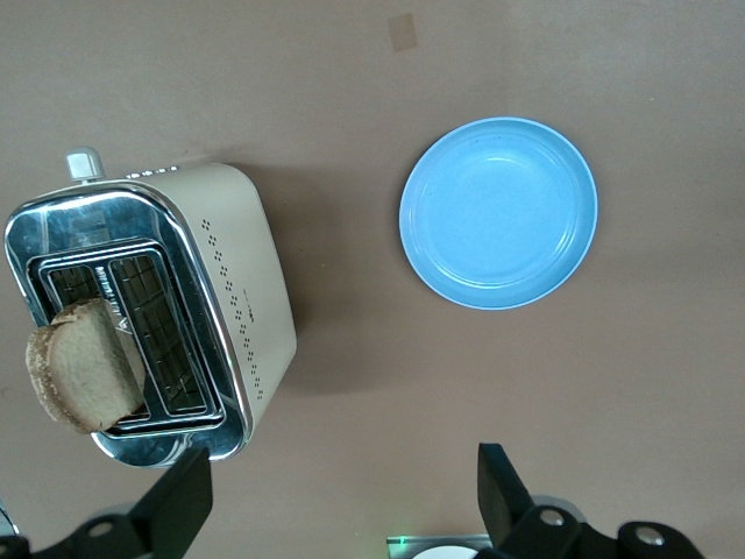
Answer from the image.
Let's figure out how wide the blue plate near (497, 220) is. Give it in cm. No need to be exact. approx. 20 cm
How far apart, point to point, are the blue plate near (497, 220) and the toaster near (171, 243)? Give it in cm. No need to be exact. approx. 32 cm
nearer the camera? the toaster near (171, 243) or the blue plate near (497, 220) the toaster
